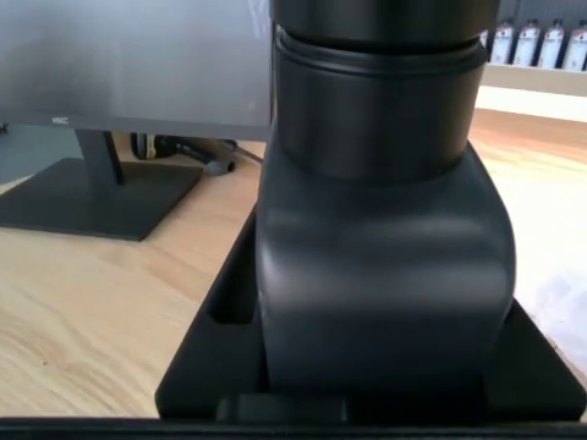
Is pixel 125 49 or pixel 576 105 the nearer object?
pixel 576 105

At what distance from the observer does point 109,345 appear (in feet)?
1.104

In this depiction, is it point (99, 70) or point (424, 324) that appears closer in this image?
point (424, 324)

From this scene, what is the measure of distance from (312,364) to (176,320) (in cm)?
31.9

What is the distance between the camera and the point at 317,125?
2.46 inches

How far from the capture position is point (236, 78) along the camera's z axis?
436 mm

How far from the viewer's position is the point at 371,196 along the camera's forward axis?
6.2cm

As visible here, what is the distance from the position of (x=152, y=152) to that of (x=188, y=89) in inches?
8.99

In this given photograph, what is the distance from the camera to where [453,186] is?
0.063 m

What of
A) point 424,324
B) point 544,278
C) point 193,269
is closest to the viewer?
point 424,324

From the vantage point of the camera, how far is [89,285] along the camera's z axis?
40.2 centimetres

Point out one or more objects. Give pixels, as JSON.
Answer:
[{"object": "bottle", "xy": [550, 48]}]

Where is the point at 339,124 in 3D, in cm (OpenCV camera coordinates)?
(0.7, -1.5, 6.0)

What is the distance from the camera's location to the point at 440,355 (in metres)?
0.064

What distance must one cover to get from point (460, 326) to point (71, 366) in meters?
0.338

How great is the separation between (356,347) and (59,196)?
57.5 centimetres

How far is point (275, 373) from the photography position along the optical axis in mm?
68

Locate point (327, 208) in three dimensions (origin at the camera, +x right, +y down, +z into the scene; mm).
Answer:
(5, -2, 61)
